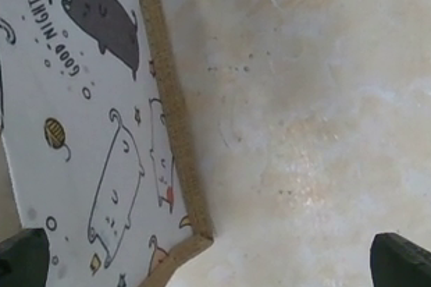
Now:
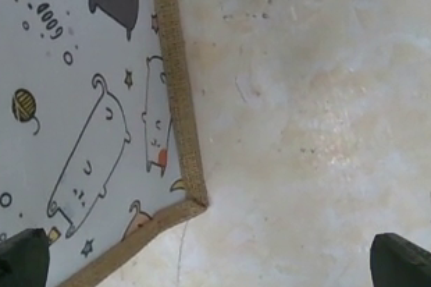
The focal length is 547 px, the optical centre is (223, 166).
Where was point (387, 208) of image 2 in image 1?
[358, 245]
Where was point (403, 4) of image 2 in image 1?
[371, 62]
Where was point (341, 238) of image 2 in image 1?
[316, 274]
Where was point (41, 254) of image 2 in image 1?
on the gripper
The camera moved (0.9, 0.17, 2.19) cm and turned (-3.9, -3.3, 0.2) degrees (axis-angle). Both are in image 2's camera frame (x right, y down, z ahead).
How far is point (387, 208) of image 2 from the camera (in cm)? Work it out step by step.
Same point in image 1: (358, 245)
Lens distortion: small
With the camera's turn undone = (358, 245) rotated by (3.9, 3.3, -0.2) degrees = (391, 208)
Disparity in x = 391 − 387 = 4 px, too small to triangulate
Estimated depth ≈ 29.6 cm
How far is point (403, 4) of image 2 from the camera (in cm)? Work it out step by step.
Same point in image 1: (371, 62)
Lens distortion: small
With the camera's turn undone = (371, 62) rotated by (3.9, 3.3, -0.2) degrees = (408, 20)
Disparity in y = 20 − 4 = 16 px
Pixels from centre = 20 − 166 = -146 px
Depth = (focal length × move down − pixels from centre × move ahead) / disparity = (547 × 0.17 − (-146) × 2.19) / 16 = (92.99 − (-319.74)) / 16 = 412.73 / 16 = 25.8 cm
